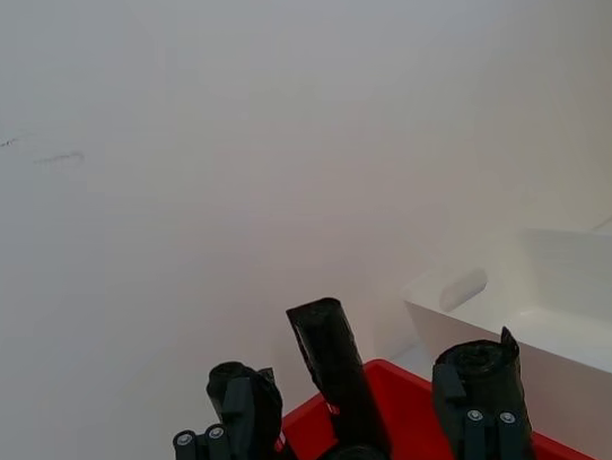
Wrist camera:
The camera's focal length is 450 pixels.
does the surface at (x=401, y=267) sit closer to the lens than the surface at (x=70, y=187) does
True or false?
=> false
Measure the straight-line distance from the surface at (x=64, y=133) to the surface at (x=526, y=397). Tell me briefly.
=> Just about 445 mm.
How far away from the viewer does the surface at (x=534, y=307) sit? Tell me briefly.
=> Close to 542 mm.
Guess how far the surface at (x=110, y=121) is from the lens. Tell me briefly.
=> 400 mm.
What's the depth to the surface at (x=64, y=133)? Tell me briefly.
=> Roughly 387 mm from the viewpoint.
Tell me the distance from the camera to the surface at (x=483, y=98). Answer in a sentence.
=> It's 573 mm away.
